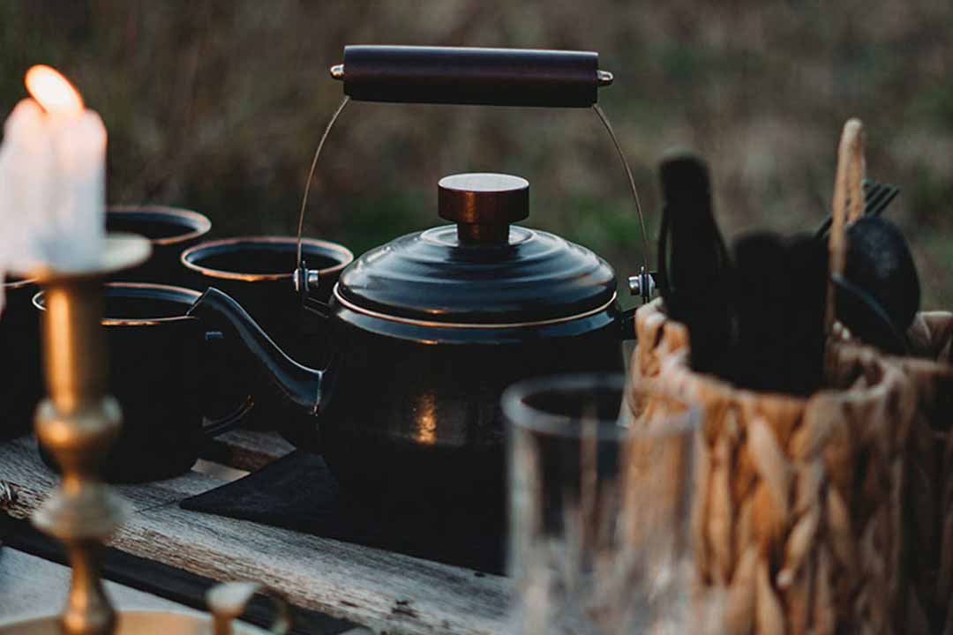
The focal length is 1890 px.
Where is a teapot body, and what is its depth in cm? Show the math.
Location: (438, 402)
Opposite edges: (297, 444), (618, 339)
Size in the image = sqrt((618 - 297)^2 + (444 - 339)^2) = 338 px
Actual size: about 16.5 cm
Depth = focal length * actual size / size in the image = 1890 * 16.5 / 338 = 92.3 cm
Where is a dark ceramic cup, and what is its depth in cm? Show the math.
Location: (157, 380)
Opposite edges: (150, 285), (167, 477)
Size in the image = sqrt((167 - 150)^2 + (477 - 285)^2) = 193 px
Actual size: about 10.4 cm
Depth = focal length * actual size / size in the image = 1890 * 10.4 / 193 = 101.8 cm
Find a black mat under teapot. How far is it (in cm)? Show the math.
Location: (355, 519)
Opposite edges: (186, 499), (503, 548)
Size in the image = sqrt((503 - 186)^2 + (548 - 499)^2) = 321 px
Actual size: about 16.5 cm
Depth = focal length * actual size / size in the image = 1890 * 16.5 / 321 = 97.1 cm
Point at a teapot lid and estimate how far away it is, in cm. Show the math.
Location: (479, 265)
Opposite edges: (344, 271), (607, 263)
Size in the image = sqrt((607 - 344)^2 + (271 - 263)^2) = 263 px
Actual size: about 13.2 cm
Depth = focal length * actual size / size in the image = 1890 * 13.2 / 263 = 94.9 cm
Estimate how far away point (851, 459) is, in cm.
75.4
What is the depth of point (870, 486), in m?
0.762
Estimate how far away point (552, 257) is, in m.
0.962
